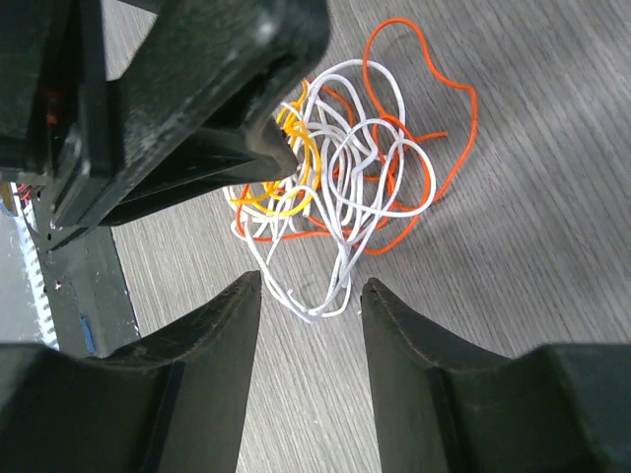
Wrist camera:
Query: By how much does the camera's distance to the surface at (474, 107) exceed its distance to the surface at (34, 369) (millimeters)?
Result: 134 millimetres.
Query: Give me the range from the camera to the surface at (603, 207). I need it in millimeters.
Result: 149 millimetres.
Query: Please report the distance between the lens and the surface at (209, 283). I need it in millimeters.
Result: 249 millimetres.
Query: I need to know which of the surface at (91, 206) and the surface at (332, 155) is farther from the camera.
Result: The surface at (332, 155).
Query: Are the camera and the surface at (329, 412) less than 90 millimetres apart? Write 1 for yes and 0 for no.
Result: 0
